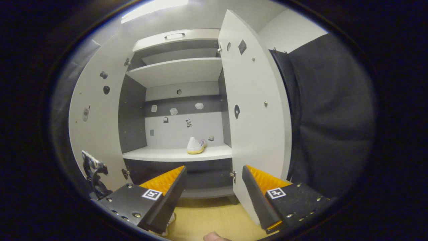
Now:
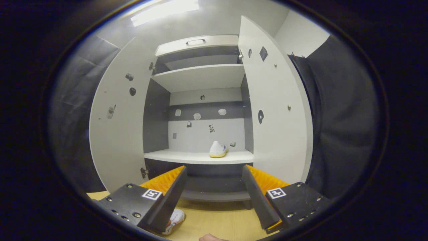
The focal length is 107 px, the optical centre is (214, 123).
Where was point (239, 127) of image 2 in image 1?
[217, 121]
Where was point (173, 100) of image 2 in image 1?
[149, 95]
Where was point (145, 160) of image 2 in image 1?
[124, 160]
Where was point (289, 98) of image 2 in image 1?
[266, 93]
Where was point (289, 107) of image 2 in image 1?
[265, 104]
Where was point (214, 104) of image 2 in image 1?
[191, 99]
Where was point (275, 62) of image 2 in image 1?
[254, 55]
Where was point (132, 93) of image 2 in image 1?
[106, 92]
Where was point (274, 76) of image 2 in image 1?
[251, 70]
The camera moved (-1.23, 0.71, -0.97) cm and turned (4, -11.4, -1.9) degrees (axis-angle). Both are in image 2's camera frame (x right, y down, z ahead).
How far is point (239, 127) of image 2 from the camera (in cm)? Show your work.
In image 1: (217, 121)
Lens distortion: small
With the camera's turn undone = (217, 121) rotated by (-4, 11.4, 1.9) degrees = (239, 129)
Shift in y = 129 − 127 = 2 px, too small to triangulate
Estimated depth ≈ 66.2 cm
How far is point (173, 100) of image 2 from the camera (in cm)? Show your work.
In image 1: (149, 95)
Lens distortion: too large to triangulate
Estimated depth ≈ 70.3 cm
